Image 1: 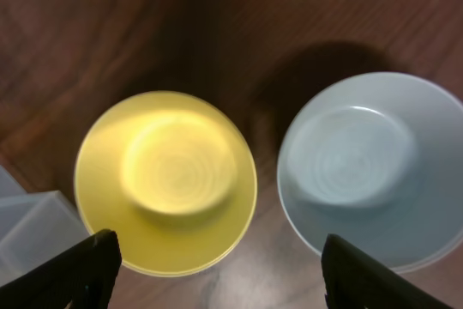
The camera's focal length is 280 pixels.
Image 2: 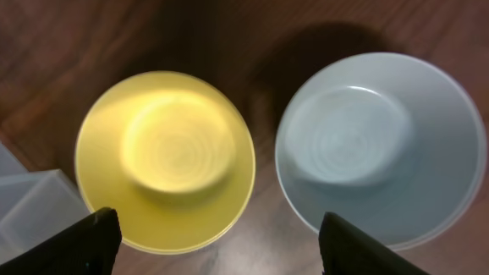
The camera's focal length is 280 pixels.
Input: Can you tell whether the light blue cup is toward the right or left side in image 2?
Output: right
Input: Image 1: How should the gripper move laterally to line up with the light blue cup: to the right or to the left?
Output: right
